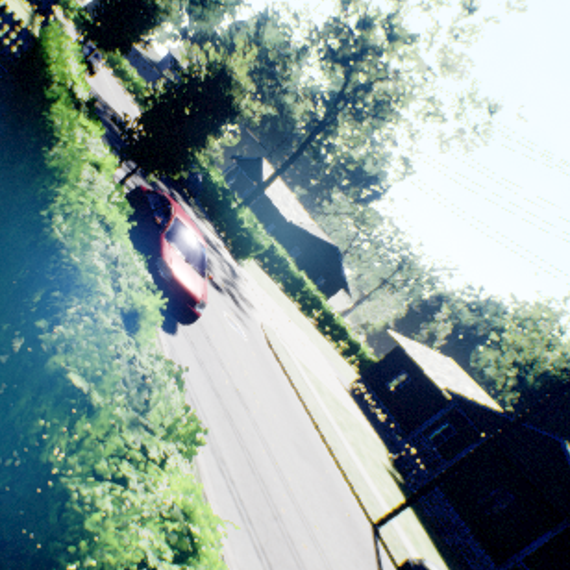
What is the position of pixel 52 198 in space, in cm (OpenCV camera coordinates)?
(-269, -99, 647)

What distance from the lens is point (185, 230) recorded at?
45.9 ft

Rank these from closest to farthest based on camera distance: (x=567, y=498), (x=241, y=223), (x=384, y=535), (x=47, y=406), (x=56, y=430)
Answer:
(x=56, y=430) < (x=47, y=406) < (x=384, y=535) < (x=567, y=498) < (x=241, y=223)

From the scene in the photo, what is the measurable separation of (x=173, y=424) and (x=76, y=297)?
4.43ft

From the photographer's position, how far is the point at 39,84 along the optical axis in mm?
12986

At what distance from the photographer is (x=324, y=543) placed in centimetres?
1181

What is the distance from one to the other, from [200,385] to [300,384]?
11.3 meters

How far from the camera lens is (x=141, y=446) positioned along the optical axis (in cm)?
387

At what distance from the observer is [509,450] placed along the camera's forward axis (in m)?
29.2

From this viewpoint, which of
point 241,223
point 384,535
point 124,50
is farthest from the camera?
point 241,223

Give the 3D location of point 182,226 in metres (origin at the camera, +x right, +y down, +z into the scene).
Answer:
(-2.52, -1.41, 13.93)

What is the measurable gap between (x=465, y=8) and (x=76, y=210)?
36807 mm

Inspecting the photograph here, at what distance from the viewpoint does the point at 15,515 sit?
3.27 meters

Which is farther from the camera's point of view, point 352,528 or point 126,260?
point 352,528

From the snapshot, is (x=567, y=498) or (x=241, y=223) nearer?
(x=567, y=498)

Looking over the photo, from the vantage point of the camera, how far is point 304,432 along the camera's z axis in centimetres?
1763

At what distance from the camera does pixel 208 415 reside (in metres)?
11.0

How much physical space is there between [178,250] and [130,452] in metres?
10.2

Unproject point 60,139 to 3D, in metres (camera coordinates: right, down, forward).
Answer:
(-3.38, -2.18, 8.38)

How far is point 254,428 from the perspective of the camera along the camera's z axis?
43.1 feet

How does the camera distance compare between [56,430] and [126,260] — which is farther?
[126,260]

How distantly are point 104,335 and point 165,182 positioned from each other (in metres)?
30.3

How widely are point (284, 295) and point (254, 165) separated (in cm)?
1761
